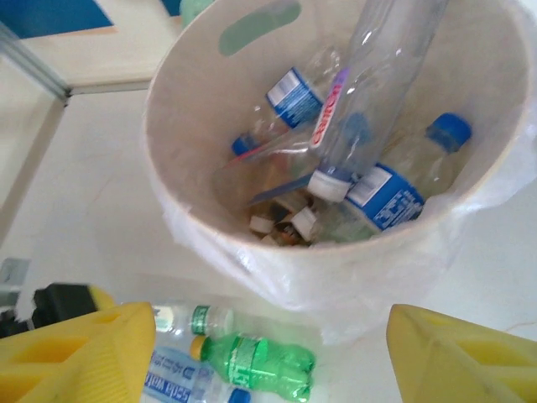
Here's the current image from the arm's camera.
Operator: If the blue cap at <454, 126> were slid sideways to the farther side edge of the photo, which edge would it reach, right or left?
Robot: Left
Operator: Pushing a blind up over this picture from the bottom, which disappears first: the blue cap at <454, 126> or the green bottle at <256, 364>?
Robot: The green bottle
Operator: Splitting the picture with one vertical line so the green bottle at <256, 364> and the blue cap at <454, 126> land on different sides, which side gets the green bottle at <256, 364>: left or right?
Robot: Left
